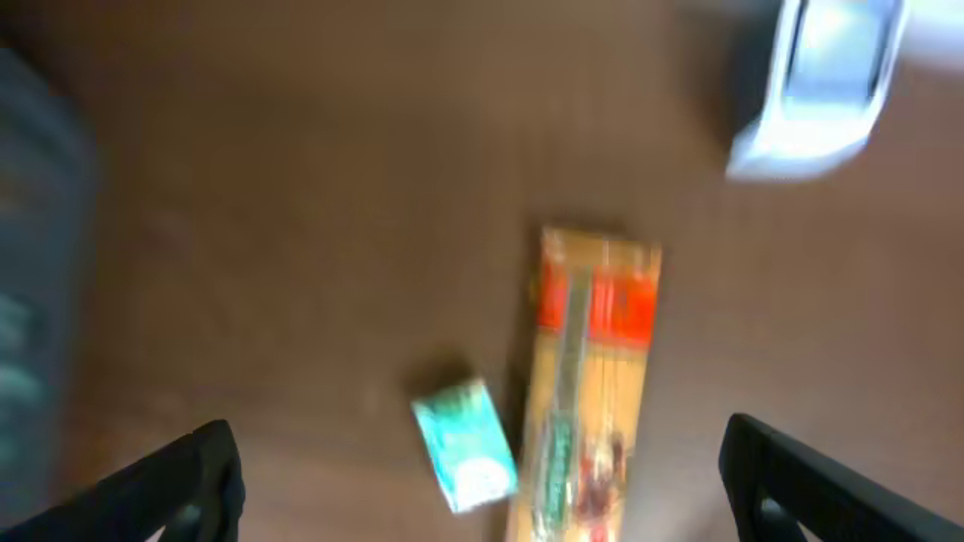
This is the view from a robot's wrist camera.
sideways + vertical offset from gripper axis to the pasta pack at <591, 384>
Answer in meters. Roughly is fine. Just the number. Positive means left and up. [-0.07, -0.14]
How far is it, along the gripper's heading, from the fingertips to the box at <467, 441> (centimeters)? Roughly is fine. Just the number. 17
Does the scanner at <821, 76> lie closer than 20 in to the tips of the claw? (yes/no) Yes
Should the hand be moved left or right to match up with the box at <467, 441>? left
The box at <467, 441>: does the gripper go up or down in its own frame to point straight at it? down
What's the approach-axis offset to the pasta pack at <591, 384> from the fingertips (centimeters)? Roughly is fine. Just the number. 19
